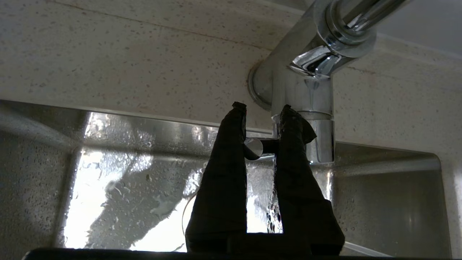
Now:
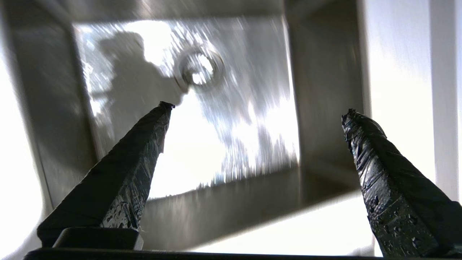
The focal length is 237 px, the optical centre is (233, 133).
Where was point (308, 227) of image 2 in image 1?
out of view
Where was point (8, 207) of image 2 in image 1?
out of view
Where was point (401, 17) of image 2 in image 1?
out of view
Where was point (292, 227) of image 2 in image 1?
out of view
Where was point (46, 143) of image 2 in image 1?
out of view
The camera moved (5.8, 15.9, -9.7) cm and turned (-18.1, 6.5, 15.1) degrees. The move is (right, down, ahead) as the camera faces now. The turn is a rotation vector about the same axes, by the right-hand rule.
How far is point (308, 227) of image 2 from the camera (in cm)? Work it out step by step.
Match in image 1: out of view, so can't triangulate
Estimated depth ≈ 39.8 cm
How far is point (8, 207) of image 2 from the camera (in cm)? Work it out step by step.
Match in image 1: out of view, so can't triangulate
Estimated depth ≈ 25.2 cm
